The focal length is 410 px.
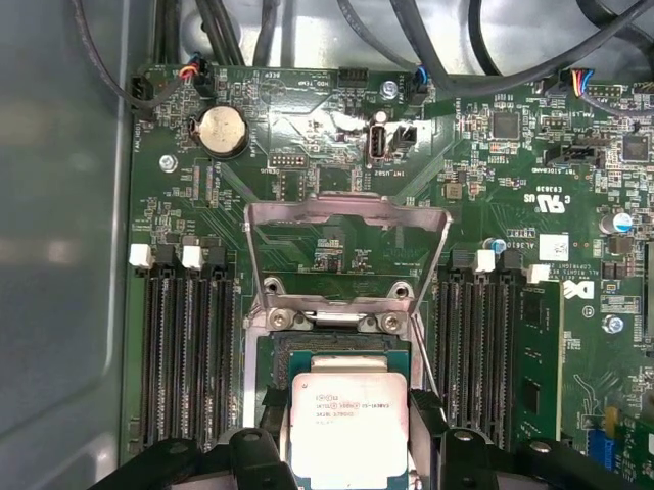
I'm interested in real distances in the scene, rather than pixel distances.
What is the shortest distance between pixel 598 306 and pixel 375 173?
0.375ft

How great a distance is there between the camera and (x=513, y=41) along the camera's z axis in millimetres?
193

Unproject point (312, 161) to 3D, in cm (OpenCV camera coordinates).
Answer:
(-0.6, -3.9, 17.7)

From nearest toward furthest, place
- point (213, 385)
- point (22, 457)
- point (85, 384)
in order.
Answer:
point (22, 457) < point (85, 384) < point (213, 385)

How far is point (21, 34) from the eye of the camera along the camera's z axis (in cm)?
11.5

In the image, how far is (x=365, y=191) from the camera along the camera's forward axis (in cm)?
17.7

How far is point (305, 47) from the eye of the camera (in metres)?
0.19

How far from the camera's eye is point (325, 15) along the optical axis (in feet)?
0.63

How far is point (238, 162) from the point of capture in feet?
0.58

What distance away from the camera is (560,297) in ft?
0.47

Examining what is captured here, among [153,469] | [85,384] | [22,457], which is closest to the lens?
[153,469]

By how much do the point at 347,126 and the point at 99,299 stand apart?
0.411ft

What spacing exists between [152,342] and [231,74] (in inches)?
4.78

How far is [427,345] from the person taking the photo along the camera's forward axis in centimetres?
17.4

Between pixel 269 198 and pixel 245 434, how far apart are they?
0.324 ft

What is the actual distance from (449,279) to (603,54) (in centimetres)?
13.4

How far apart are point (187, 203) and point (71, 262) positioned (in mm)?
52

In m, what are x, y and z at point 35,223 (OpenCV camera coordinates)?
(-0.089, -0.009, 0.122)

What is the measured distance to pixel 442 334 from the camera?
0.17 meters

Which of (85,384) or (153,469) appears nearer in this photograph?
(153,469)

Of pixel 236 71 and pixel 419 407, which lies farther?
pixel 236 71

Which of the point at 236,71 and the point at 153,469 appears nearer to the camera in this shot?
the point at 153,469

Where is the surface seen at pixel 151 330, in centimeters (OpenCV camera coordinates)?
(-7.4, 3.4, 17.2)
